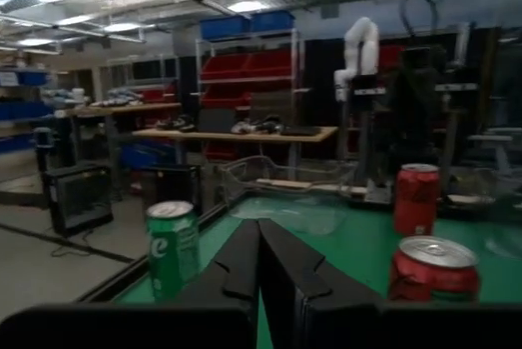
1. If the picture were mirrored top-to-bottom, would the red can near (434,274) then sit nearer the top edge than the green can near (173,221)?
Yes.
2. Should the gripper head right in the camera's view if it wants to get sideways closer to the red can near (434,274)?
Yes.
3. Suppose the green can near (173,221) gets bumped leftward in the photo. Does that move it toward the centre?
No.
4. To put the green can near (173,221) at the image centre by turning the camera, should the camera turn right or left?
Left.
